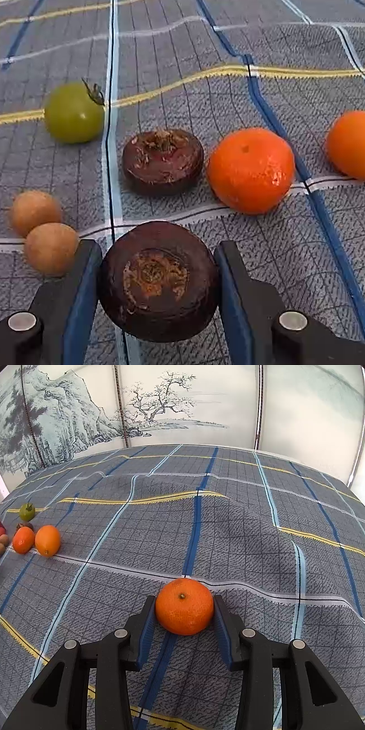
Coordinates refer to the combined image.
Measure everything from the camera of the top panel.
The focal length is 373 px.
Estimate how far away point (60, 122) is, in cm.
21.2
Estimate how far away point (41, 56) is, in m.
0.329
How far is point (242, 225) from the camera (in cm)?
17.1
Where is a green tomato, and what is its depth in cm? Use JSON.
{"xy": [74, 121], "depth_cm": 21.1}
